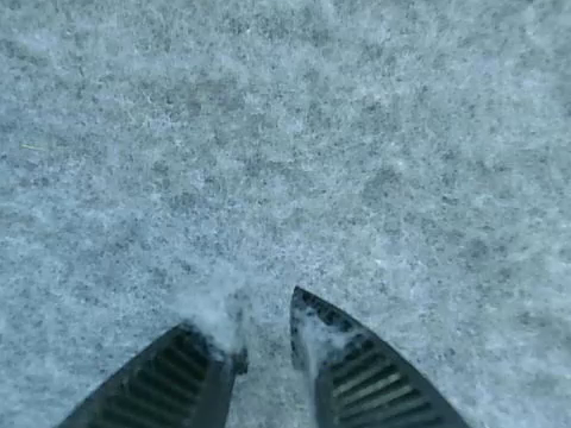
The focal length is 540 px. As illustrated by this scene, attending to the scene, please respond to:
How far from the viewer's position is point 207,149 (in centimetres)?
13.4

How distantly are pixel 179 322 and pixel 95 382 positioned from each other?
0.082 feet

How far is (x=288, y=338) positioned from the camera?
0.13 metres

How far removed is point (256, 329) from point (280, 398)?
0.02m

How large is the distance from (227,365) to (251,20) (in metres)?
0.08

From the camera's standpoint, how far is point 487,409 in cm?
13.1

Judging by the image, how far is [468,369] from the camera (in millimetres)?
131

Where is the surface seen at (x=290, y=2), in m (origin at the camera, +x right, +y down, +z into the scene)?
(0.001, -0.053, 0.137)

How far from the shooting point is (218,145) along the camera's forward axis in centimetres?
13.4

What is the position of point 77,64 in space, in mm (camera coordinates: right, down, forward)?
(-52, -38, 135)

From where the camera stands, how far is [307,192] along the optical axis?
13.4 cm

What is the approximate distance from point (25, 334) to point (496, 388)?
116 mm

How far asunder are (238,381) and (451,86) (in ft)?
0.29

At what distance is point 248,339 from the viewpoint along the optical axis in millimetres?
131

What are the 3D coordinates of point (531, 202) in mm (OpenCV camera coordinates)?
(60, -3, 135)

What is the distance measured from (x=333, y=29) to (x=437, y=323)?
0.08 metres

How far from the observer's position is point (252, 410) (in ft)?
0.43

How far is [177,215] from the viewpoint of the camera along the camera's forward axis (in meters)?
0.13
